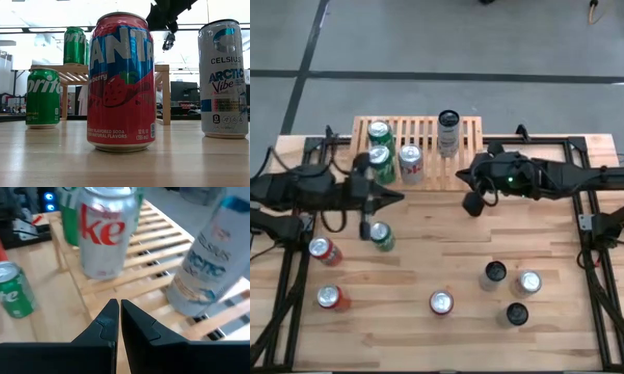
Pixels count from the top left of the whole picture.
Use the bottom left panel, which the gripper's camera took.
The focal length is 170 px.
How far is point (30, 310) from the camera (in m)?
0.372
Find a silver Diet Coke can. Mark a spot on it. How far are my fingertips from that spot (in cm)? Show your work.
Where the fingertips would meet: pixel (123, 307), depth ≈ 10.9 cm
Silver Diet Coke can: pixel (103, 234), depth ≈ 17.8 cm
Ahead = object depth − fingertip depth = 17.8 − 10.9 = 6.9 cm
Right of the fingertips ≈ -1.4 cm
Down from the fingertips ≈ -6.6 cm
Distance = √(ahead² + right² + down²) = √(6.9² + (-1.4)² + (-6.6)²) = 9.7 cm
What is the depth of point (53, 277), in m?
0.462
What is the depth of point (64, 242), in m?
0.298
